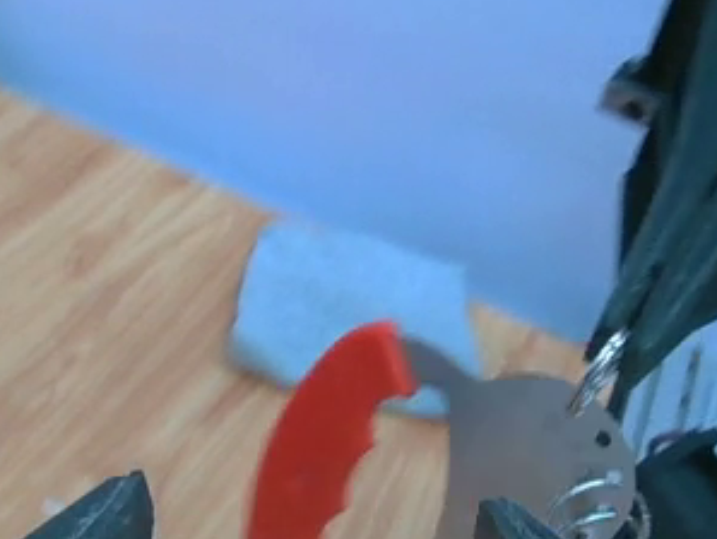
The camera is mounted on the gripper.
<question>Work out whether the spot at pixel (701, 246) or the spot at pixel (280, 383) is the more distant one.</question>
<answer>spot at pixel (280, 383)</answer>
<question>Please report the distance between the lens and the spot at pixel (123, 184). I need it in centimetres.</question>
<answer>85.2</answer>
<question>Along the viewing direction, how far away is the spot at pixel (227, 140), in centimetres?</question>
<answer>92.3</answer>
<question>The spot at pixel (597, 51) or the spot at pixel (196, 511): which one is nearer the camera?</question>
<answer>spot at pixel (196, 511)</answer>
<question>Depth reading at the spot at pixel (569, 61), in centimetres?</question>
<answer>76.7</answer>
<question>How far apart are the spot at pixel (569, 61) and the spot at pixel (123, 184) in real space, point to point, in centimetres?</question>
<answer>39.4</answer>
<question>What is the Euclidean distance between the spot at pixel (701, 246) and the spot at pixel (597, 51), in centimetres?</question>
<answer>59.6</answer>
